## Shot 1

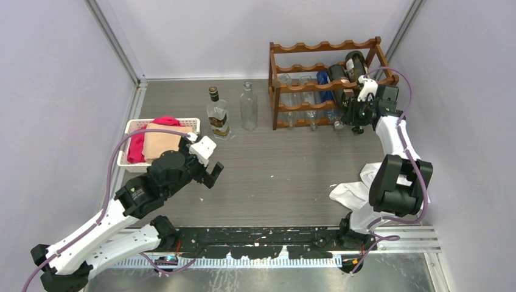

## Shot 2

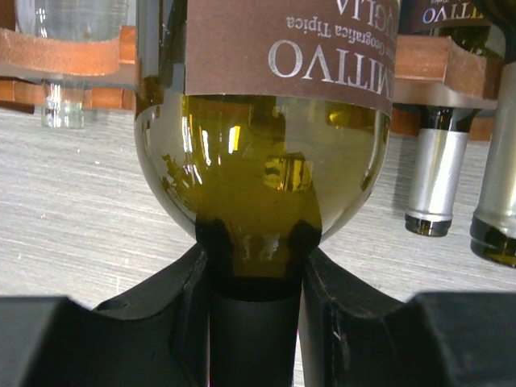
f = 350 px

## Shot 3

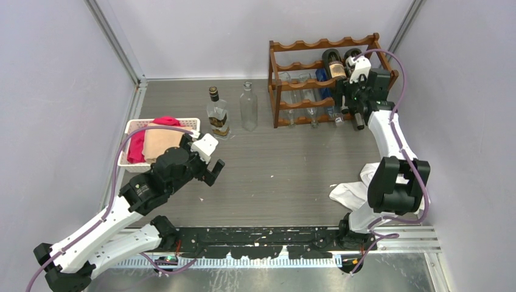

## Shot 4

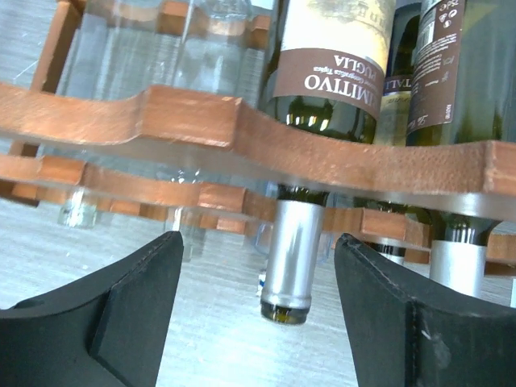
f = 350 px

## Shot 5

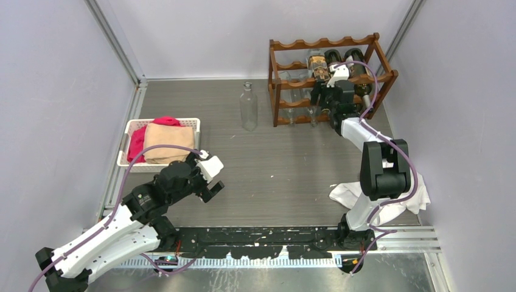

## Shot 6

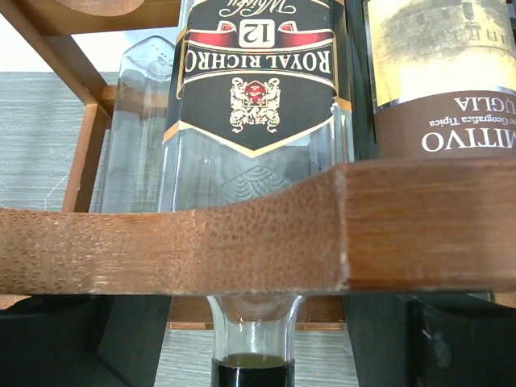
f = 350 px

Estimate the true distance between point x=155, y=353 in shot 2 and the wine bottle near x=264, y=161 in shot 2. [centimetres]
That's roughly 5.0 cm.

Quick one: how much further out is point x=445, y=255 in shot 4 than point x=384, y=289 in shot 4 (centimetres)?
10.5 cm farther.

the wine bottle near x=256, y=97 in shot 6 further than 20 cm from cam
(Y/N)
N

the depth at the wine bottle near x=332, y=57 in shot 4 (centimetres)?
Roughly 17.6 cm.

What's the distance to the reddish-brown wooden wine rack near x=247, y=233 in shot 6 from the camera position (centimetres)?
Approximately 5.7 cm.

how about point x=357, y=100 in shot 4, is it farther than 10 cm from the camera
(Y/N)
Y

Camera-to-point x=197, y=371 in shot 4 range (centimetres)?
32.0 cm or so.

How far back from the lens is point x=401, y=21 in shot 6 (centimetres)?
Close to 15.2 cm.

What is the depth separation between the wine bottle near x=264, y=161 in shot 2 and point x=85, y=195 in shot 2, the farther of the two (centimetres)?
Close to 22.7 cm.

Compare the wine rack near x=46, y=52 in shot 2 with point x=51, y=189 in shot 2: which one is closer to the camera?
Going with the wine rack near x=46, y=52 in shot 2.

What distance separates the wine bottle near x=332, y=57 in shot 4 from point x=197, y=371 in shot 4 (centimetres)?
About 29.0 cm.

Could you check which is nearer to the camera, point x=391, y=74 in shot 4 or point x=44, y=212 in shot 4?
The closer one is point x=391, y=74 in shot 4.

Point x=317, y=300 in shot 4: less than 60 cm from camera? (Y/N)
Y

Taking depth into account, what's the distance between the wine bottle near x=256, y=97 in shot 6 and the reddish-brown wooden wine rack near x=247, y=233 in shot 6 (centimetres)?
Looks like 6.8 cm.

